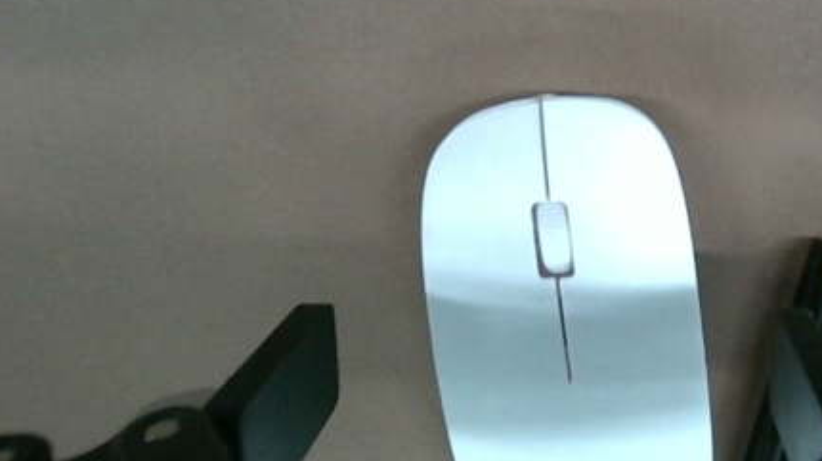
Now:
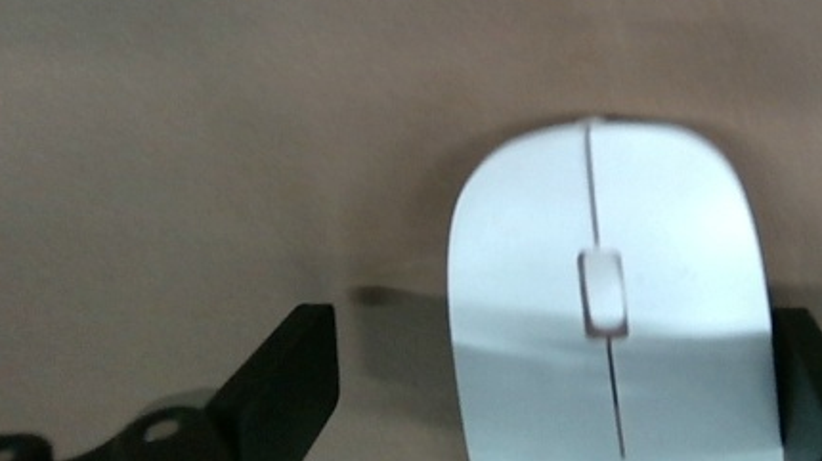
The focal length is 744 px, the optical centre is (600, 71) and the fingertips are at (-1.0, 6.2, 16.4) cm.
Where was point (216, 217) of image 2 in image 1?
[221, 202]
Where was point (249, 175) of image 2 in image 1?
[250, 163]
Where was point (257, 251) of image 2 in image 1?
[257, 231]
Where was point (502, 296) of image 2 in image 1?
[469, 247]
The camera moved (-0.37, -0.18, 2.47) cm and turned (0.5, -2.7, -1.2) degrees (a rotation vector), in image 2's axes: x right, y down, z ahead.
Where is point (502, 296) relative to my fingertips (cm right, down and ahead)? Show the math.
Match in image 1: (469, 247)
Lens distortion: small
Corrected for the turn = (469, 247) rotated by (-0.5, 2.7, 1.2) degrees = (501, 250)
Parallax in y = 250 - 296 = -46 px
Pixels from centre = 250 - 71 = 179 px
Depth = (focal length * move down - pixels from centre * move ahead) / parallax = (744 * (-0.18) - 179 * 2.47) / (-46) = (-133.92 - 442.13) / (-46) = -576.05 / (-46) = 12.5 cm
Right of the camera = (x - centre x) * depth / focal length = (502 - 600) * 12.5 / 744 = -1.6 cm
Down from the camera = (y - centre y) * depth / focal length = (296 - 71) * 12.5 / 744 = 3.8 cm
Offset = (right, down, depth) - fingertips = (-1.6, 3.8, 12.5) - (-1.0, 6.2, 16.4) = (-0.6, -2.4, -3.9) cm
Between the fingers? no
